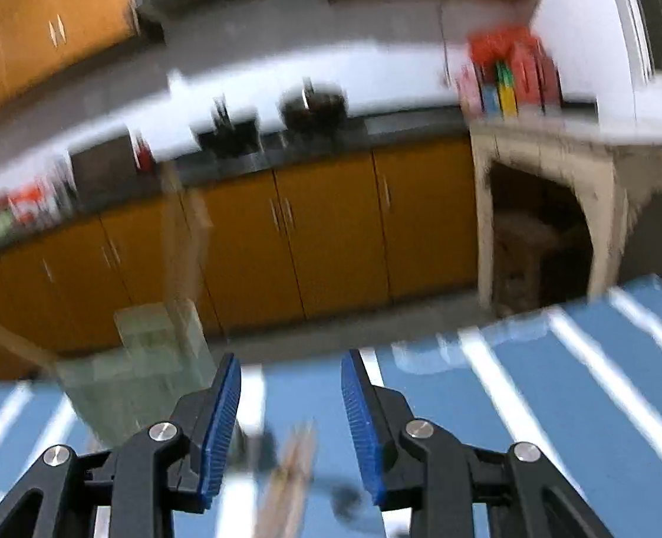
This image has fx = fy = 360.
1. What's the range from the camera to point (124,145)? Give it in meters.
1.680 meters
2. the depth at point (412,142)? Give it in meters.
1.322 meters
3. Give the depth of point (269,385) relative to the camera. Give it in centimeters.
40.5 centimeters
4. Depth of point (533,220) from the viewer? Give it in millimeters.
1187 millimeters
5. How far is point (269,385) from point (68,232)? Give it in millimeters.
1444 millimeters
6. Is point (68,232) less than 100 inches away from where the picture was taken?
Yep
